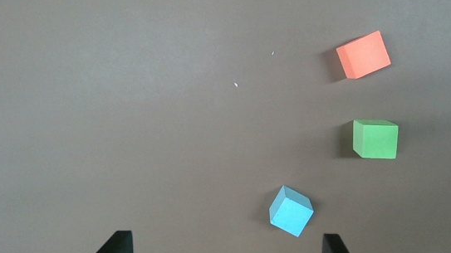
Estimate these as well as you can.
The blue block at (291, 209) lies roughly 0.44 m from the fingertips.
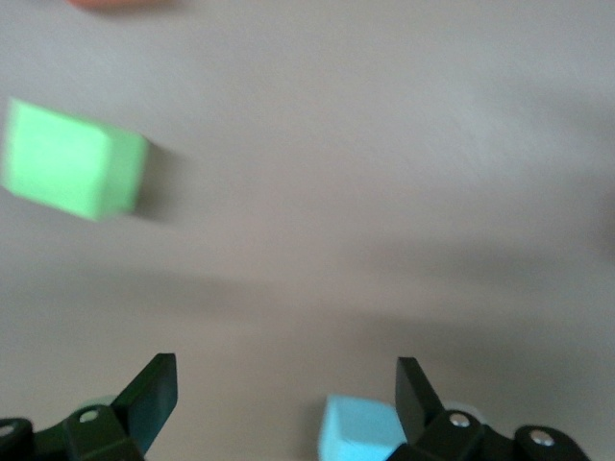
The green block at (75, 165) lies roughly 0.19 m from the fingertips.
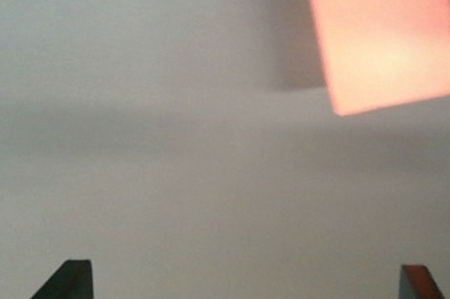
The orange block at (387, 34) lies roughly 0.14 m from the fingertips.
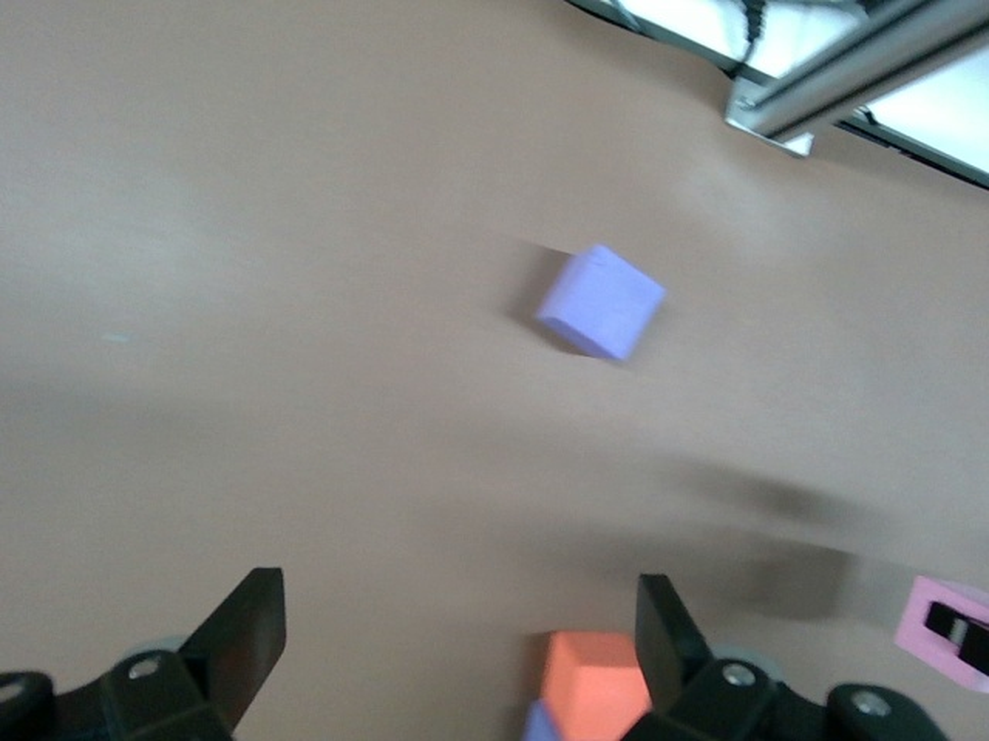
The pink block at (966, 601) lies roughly 0.43 m from the fingertips.
